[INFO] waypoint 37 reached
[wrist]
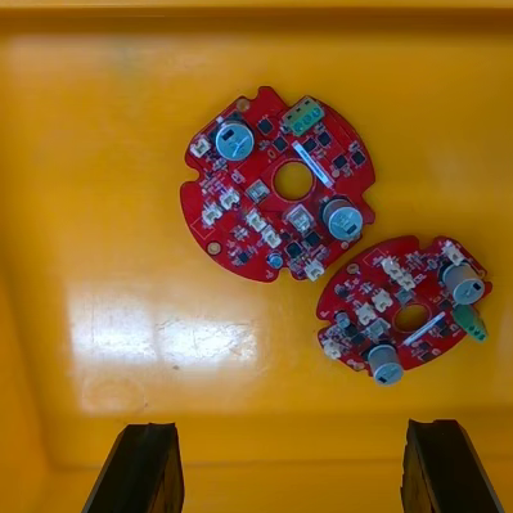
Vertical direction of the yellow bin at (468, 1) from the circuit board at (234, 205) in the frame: up
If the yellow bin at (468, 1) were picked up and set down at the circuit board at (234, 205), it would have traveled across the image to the left.
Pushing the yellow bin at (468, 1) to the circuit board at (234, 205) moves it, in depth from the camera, farther
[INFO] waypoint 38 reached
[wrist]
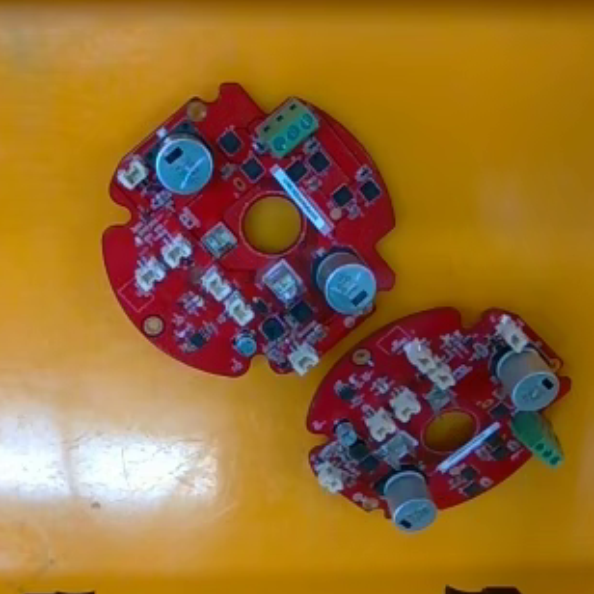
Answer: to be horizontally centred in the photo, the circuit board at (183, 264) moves right.
